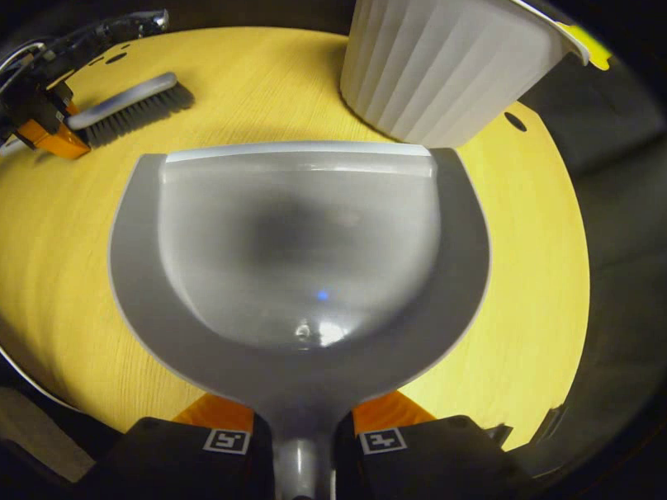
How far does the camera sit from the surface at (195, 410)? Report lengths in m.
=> 0.08m
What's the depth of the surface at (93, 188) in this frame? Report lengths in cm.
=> 18cm
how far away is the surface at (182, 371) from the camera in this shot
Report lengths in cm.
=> 9cm
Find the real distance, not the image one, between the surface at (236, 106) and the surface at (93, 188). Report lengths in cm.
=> 19cm
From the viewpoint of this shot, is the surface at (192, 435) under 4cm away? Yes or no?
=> no
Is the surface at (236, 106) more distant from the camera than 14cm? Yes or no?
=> yes
